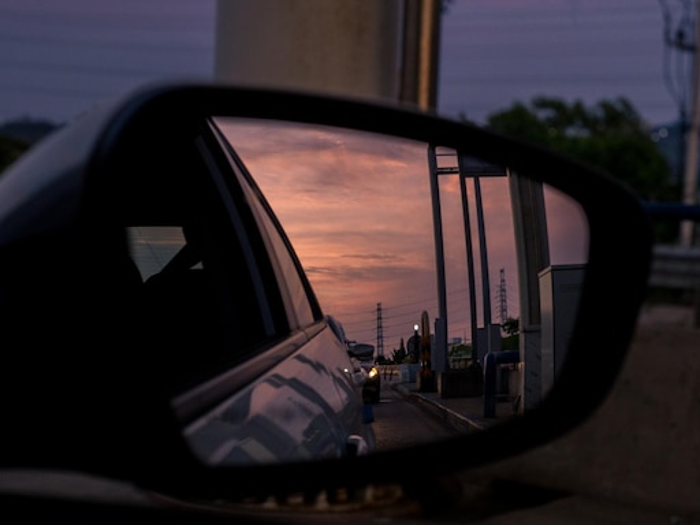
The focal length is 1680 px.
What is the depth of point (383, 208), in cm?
70.0
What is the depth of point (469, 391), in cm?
69.3
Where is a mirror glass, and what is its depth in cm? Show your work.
Position in the image: (417, 278)
Endpoints: (245, 119), (532, 406)
Size in pixels = sqrt((532 - 245)**2 + (406 - 119)**2) = 406 px
Actual size ~ 17.0 cm
Depth = focal length * actual size / size in pixels = 1680 * 17.0 / 406 = 70.3 cm
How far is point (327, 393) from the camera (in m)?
0.746
